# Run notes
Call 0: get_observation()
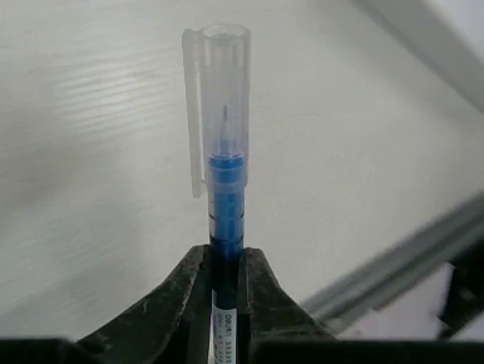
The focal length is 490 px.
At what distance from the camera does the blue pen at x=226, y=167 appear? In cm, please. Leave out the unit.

12.3

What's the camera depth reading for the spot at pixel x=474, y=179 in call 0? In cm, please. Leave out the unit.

37.3

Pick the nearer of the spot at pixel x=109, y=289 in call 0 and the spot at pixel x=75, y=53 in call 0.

spot at pixel x=75, y=53 in call 0

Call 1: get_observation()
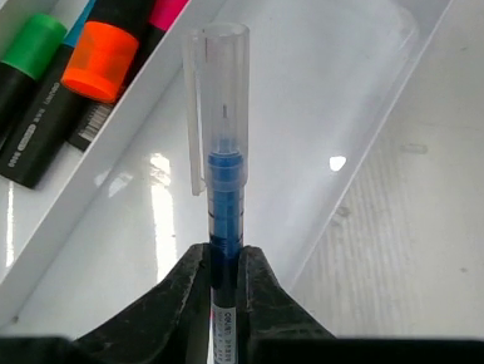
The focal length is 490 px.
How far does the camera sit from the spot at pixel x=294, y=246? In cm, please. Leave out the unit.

24.6

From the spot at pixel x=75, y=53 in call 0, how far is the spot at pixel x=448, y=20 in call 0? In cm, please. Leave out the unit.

15.8

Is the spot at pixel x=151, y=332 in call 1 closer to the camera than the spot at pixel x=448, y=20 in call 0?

yes

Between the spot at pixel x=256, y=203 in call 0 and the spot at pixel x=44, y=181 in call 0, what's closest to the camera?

spot at pixel x=44, y=181 in call 0

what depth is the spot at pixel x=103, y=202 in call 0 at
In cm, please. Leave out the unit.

19.3

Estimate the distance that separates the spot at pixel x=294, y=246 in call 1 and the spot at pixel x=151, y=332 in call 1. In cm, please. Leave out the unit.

16.9

